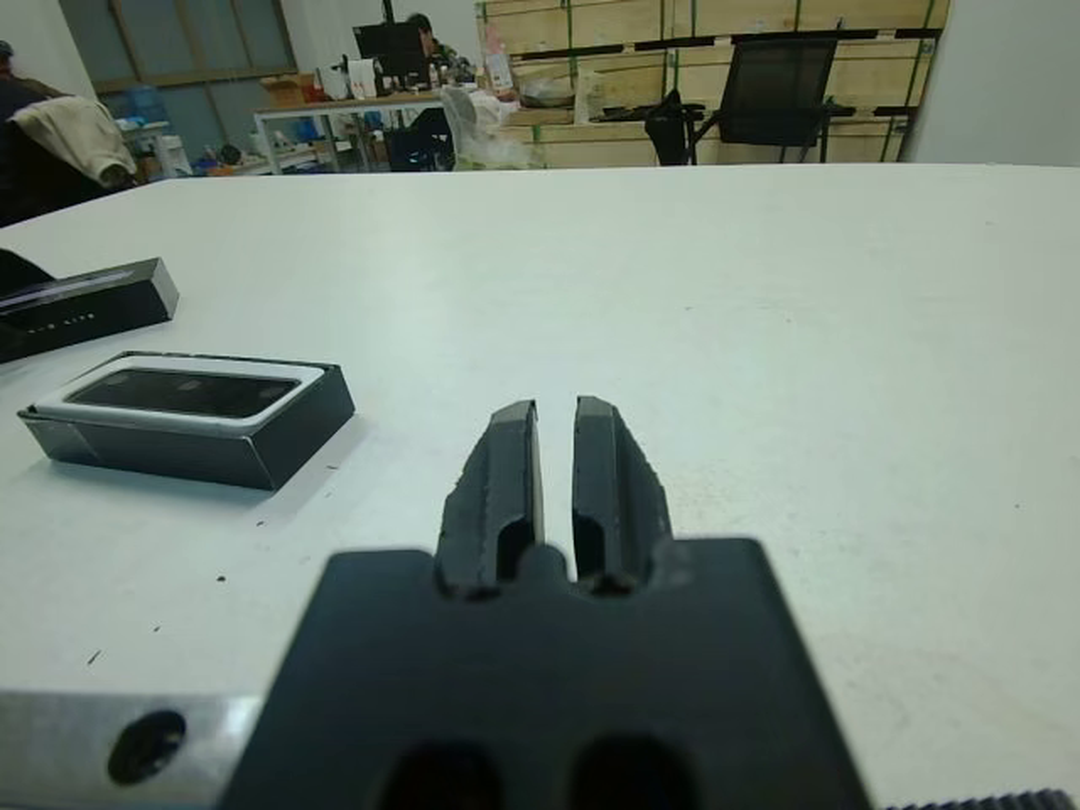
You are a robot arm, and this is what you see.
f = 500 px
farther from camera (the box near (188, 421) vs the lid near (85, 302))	the lid
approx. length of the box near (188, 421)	11 centimeters
